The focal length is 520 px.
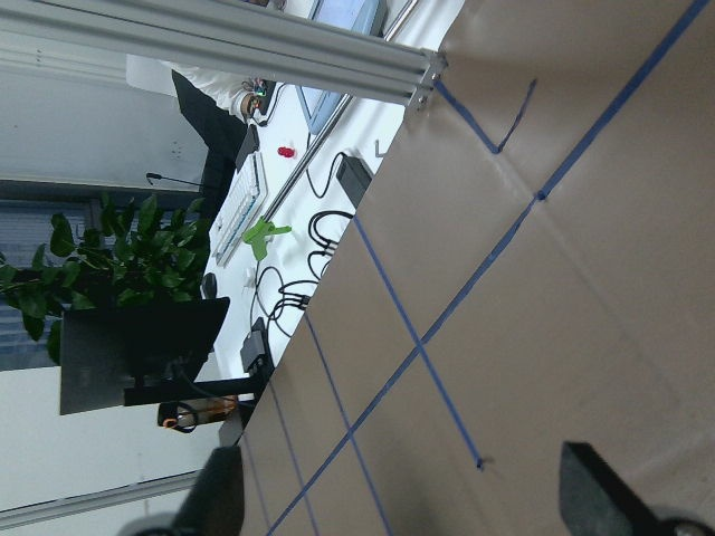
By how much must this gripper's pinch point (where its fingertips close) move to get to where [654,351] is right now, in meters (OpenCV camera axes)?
(0.216, 0.007, 0.242)

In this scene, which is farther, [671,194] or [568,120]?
[568,120]

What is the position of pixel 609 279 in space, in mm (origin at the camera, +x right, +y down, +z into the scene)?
(206, 12, 432)

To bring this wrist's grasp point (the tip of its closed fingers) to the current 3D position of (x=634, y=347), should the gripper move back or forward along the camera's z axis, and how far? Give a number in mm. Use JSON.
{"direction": "forward", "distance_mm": 256}

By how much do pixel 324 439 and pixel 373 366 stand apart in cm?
22.0

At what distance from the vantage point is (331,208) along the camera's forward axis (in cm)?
99.3

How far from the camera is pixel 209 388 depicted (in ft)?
4.08

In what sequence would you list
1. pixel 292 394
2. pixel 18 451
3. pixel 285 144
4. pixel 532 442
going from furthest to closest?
pixel 18 451 → pixel 285 144 → pixel 292 394 → pixel 532 442

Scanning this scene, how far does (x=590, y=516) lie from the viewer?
0.13 m

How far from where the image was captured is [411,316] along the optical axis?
0.67 metres

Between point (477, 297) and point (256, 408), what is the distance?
0.77 metres

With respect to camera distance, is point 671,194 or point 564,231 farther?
point 564,231

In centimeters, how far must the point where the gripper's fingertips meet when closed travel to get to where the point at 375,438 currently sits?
61.6

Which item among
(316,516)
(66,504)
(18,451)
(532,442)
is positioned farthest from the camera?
(18,451)

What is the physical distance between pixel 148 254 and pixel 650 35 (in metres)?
2.87

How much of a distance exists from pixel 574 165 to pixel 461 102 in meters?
0.17

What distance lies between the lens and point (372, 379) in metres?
0.75

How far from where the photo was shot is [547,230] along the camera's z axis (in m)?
0.48

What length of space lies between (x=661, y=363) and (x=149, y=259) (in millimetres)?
2864

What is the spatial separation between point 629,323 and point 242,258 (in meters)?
1.15

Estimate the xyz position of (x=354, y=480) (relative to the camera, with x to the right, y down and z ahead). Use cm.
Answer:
(-1.4, 33.4, 79.9)

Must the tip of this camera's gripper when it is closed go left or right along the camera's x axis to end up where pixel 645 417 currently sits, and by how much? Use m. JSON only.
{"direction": "right", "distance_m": 0.213}

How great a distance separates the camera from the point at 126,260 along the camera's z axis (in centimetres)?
284.9

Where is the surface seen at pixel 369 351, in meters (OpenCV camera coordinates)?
(0.008, 0.126, 0.755)

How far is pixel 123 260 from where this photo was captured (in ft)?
9.34

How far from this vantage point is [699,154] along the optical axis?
0.37 metres

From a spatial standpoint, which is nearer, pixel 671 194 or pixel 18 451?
pixel 671 194
